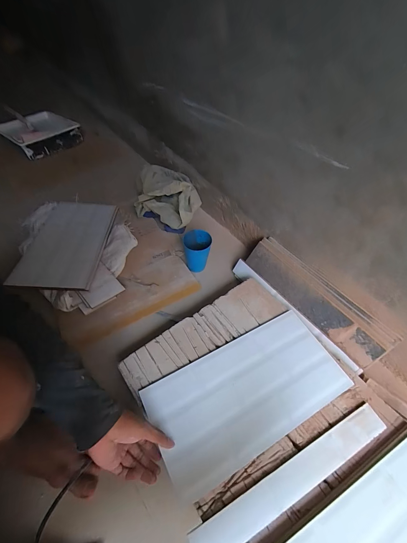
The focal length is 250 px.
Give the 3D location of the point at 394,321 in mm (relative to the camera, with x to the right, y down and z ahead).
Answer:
(415, 110, 552)

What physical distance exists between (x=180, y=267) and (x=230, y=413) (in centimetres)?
41.8

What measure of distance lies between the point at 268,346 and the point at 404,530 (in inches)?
12.91

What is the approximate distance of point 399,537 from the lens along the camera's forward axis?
1.237 feet

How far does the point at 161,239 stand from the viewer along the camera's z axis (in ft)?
2.75

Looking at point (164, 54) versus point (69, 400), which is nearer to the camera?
point (69, 400)

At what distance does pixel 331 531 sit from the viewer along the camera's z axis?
38.1 cm

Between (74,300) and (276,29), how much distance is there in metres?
0.73

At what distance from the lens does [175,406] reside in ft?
1.59

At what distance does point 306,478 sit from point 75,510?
404 millimetres

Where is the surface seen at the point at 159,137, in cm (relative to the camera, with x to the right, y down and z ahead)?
(-16.5, -49.9, 94.8)

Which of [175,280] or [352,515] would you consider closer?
[352,515]

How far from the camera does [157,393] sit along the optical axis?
1.624 feet

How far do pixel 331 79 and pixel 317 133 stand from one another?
84mm

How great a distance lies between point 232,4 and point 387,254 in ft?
1.87

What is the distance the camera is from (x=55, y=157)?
3.485 ft

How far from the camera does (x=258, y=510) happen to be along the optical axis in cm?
40.2

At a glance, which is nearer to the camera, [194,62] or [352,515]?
[352,515]

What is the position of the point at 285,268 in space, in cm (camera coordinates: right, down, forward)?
(22.0, -0.8, 68.0)

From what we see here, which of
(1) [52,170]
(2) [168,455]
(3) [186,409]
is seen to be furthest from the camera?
(1) [52,170]

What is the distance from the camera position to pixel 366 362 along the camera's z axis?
0.57m

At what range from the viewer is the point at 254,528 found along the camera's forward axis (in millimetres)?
391

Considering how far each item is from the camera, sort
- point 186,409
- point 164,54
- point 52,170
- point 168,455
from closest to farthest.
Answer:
point 168,455, point 186,409, point 164,54, point 52,170
